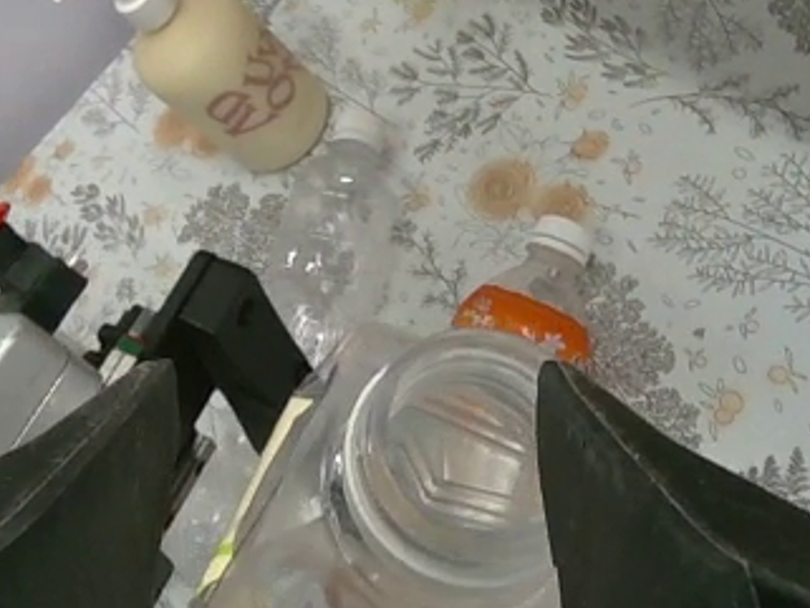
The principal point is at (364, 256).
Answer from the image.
- What is the 3D position of the orange bottle relative to the camera, given as x, y, z in cm with axes x forward, y right, z down?
= 46.7, 8.0, 2.1
